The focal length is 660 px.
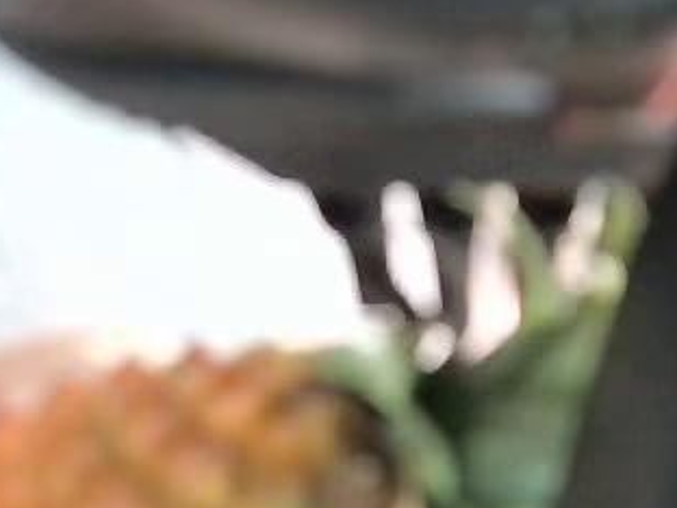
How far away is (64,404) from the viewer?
142 mm

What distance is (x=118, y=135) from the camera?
26.3 centimetres

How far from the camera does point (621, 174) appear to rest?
0.065 meters

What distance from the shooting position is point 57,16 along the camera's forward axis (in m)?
0.059

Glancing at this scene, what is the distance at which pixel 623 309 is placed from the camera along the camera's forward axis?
0.059 m

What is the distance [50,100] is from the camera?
0.777 feet

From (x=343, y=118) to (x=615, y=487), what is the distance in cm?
4.1

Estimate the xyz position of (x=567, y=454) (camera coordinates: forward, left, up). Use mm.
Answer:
(68, -25, -22)

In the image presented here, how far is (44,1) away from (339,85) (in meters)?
0.021

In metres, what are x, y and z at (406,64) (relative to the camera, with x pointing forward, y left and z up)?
(0.052, -0.005, 0.014)

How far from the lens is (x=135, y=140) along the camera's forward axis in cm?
27.2

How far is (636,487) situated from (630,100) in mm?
33

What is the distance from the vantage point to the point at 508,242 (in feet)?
0.429

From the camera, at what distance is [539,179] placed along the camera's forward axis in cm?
7.0

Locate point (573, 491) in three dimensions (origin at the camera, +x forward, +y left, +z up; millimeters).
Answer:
(64, -24, -25)
